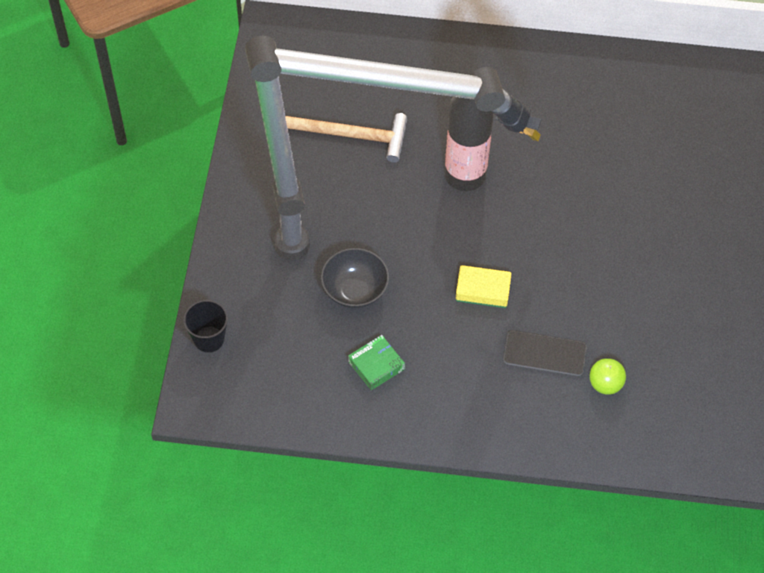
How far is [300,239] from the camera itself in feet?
10.164

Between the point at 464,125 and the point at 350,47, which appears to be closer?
the point at 464,125

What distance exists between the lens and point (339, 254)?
10.095 ft

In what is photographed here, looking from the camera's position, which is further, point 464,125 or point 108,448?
point 108,448

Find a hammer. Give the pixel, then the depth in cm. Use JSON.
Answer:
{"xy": [357, 132], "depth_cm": 326.3}

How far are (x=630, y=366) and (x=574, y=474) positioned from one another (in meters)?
0.260

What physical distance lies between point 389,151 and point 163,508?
1.000 meters

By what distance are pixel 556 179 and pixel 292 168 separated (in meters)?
0.636

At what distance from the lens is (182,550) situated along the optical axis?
3.497 meters

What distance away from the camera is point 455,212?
3.189 meters

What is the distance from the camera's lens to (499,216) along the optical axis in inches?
125.37

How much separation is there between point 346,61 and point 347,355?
2.092 feet

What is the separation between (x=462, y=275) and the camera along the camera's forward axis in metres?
3.071

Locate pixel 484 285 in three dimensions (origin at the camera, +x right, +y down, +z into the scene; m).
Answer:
(0.204, -0.002, 3.060)

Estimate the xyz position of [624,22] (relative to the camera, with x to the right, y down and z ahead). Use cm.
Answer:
(53.3, -58.1, 339.6)

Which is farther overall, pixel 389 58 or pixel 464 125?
pixel 389 58

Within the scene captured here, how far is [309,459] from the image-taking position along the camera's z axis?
3.618 m

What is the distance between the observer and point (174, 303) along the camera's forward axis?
3833 millimetres

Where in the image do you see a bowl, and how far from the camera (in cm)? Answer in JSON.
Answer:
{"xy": [354, 277], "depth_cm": 309.9}
